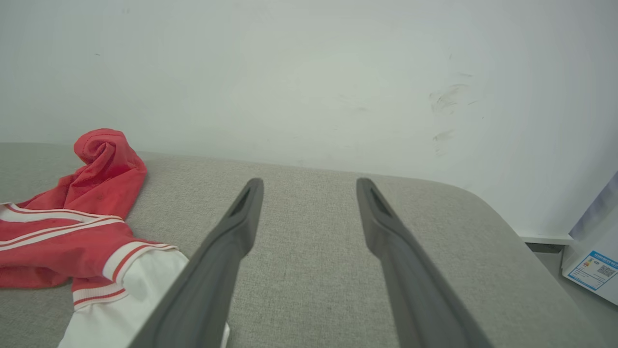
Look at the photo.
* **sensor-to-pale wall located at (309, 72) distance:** 53.7 cm
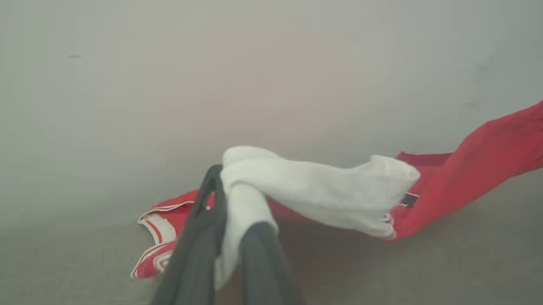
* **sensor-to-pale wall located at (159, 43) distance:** 37.6 cm
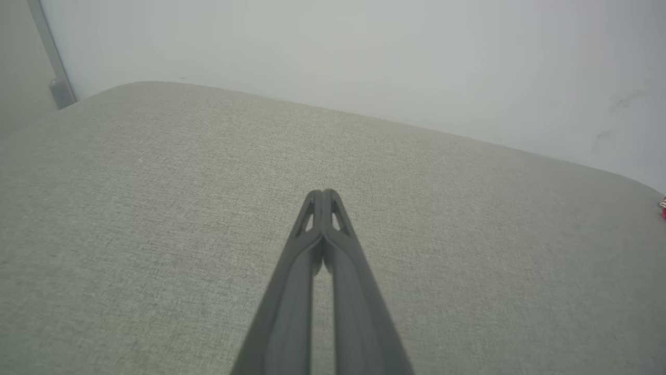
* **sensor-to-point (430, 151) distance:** 38.0 cm
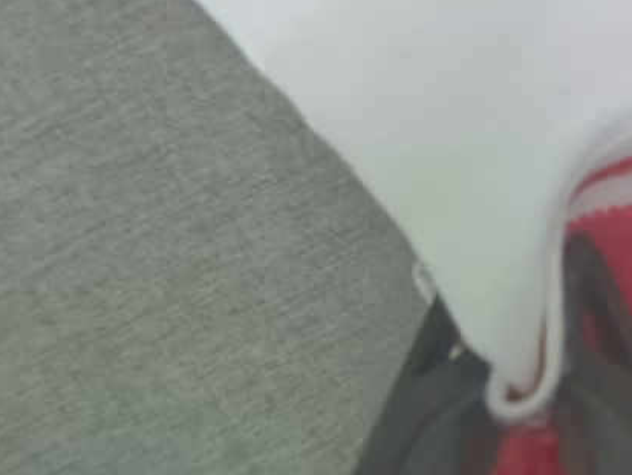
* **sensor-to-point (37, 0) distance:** 15.9 cm
